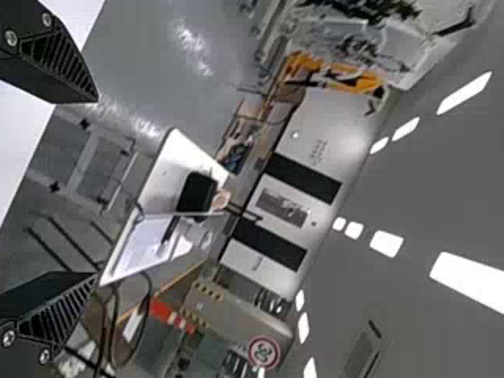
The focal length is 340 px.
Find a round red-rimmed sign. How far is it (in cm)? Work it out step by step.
Pixel: (262, 348)
Opposite edges: (249, 353), (279, 353)
Size in the image = 279 − 249 = 30 px
Actual size ≈ 40.5 cm
Distance = focal length × actual size / size in the image = 340 × 40.5 / 30 = 459.0 cm
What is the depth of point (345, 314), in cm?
510.0
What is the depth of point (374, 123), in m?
8.786
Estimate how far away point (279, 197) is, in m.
9.509
